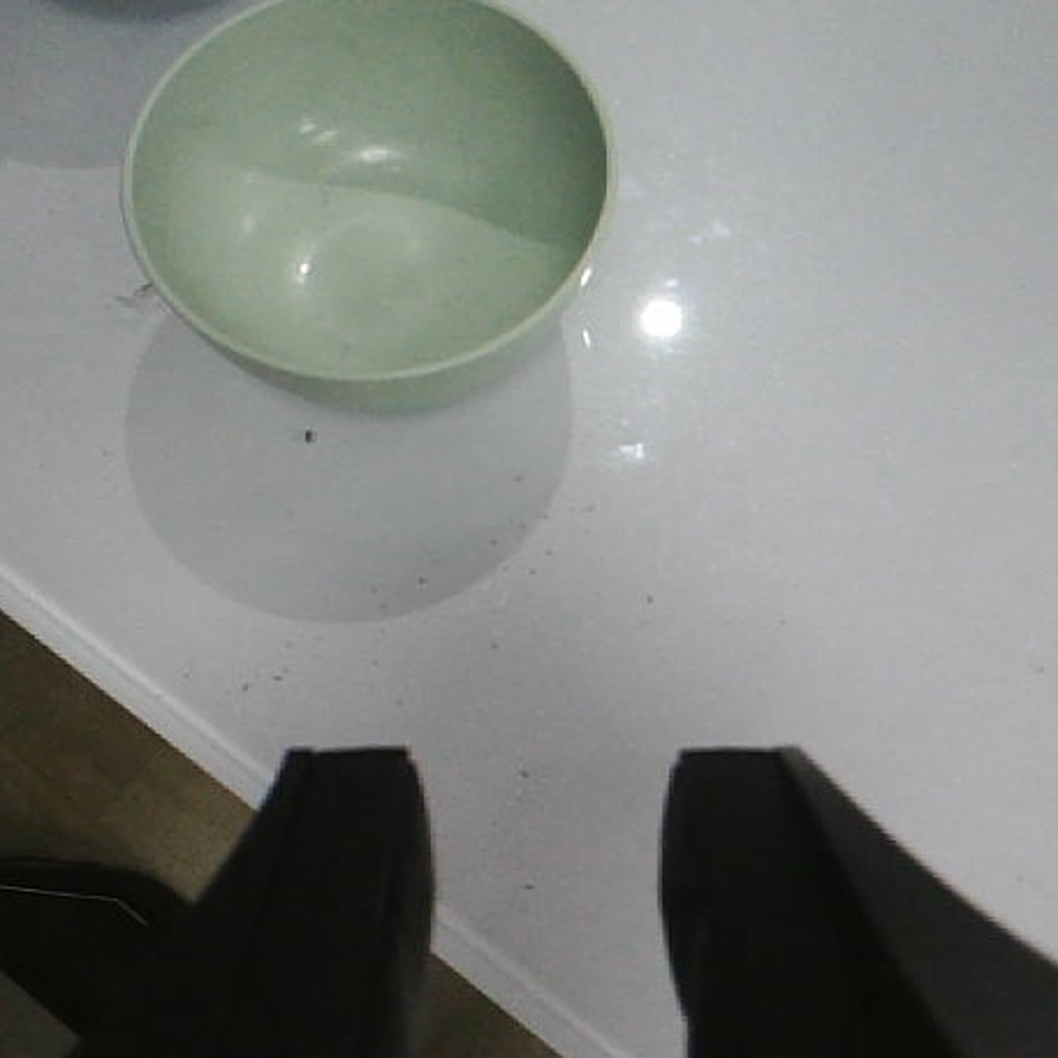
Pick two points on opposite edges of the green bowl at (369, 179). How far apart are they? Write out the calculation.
True span ≈ 12.9 cm
Opposite edges: (123, 190), (610, 190)
Span in pixels = 610 − 123 = 487 px
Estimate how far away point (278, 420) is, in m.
0.35
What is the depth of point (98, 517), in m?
0.34
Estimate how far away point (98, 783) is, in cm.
103.8
